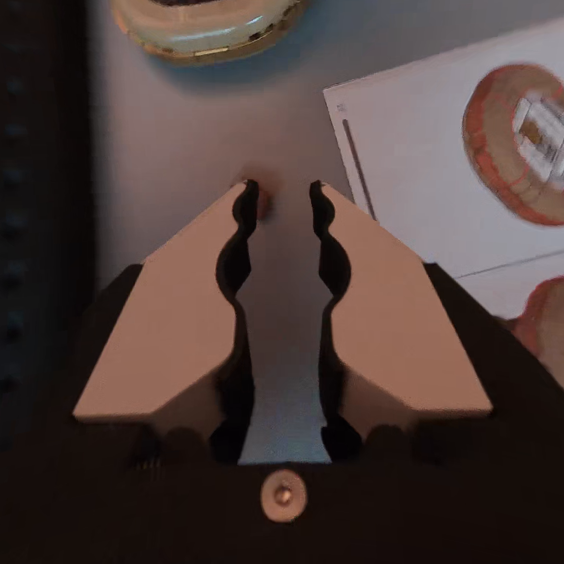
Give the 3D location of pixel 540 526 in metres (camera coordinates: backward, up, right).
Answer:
(-0.053, -0.028, 0.031)

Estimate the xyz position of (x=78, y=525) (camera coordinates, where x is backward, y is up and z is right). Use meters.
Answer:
(-0.054, -0.028, -0.024)

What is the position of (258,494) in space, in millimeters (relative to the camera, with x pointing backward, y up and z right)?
(-56, -26, -3)

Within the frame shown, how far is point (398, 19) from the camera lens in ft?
0.552

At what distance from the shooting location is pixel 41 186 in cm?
17.7

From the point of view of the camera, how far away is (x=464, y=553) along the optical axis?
5.1cm

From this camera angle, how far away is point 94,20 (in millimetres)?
194

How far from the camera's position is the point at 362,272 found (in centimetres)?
9.2

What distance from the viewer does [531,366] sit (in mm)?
73

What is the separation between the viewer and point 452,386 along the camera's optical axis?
0.071 meters

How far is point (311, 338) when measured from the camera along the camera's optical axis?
176 millimetres

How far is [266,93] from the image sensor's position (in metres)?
0.179
